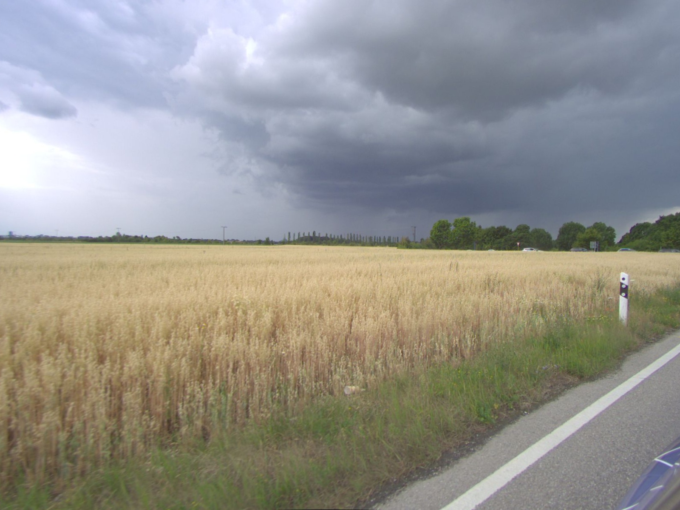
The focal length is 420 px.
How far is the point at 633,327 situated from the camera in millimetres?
7478

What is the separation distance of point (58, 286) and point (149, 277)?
58.4 inches

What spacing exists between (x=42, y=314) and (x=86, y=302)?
23.4 inches

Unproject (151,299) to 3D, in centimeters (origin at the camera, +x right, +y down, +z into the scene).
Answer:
(-250, 57, 553)

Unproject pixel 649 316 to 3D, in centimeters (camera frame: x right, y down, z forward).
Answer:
(634, 121, 884)

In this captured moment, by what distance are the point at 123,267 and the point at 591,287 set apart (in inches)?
487

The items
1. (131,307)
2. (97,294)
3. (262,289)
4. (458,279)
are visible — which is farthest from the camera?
(458,279)

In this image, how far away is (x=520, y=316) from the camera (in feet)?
23.7

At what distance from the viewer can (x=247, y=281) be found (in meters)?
6.91

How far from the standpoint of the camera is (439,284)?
8.82 metres

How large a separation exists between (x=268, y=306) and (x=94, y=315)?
2.05 m

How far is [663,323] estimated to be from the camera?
815 cm

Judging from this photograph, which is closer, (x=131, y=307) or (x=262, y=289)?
(x=131, y=307)

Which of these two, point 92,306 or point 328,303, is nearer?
point 92,306

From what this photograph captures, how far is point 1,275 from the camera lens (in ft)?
23.3

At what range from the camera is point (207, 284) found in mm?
6472

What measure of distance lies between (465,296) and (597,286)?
5462mm

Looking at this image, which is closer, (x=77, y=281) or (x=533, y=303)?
(x=77, y=281)

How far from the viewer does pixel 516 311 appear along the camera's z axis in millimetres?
7569

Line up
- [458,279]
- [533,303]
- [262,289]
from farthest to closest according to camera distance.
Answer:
[458,279] > [533,303] > [262,289]

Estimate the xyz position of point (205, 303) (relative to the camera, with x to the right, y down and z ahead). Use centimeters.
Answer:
(-165, 57, 514)

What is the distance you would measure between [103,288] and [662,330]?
9384 mm

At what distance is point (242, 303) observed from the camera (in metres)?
5.06
